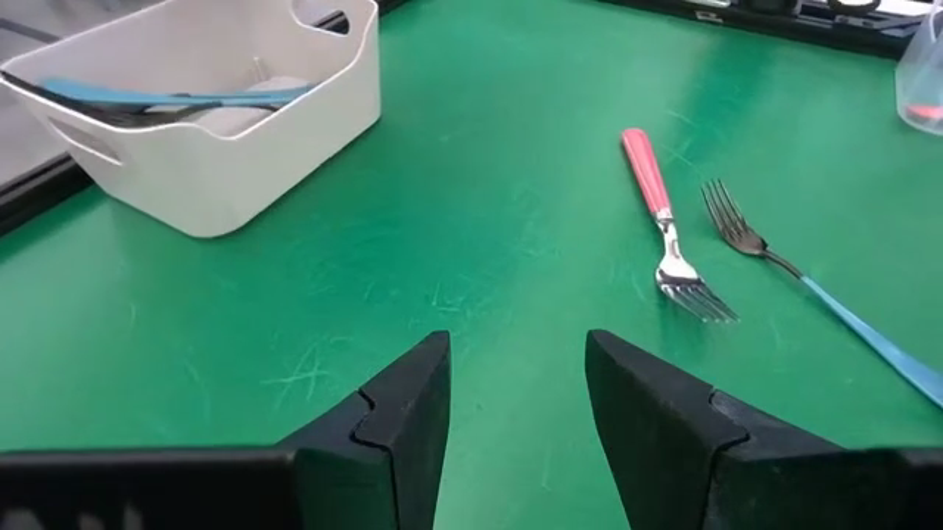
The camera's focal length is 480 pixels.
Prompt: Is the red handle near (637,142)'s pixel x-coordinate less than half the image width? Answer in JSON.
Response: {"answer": "no"}

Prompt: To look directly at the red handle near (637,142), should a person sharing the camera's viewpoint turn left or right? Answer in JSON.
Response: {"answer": "right"}

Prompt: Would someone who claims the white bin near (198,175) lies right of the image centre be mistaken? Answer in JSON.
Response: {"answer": "yes"}

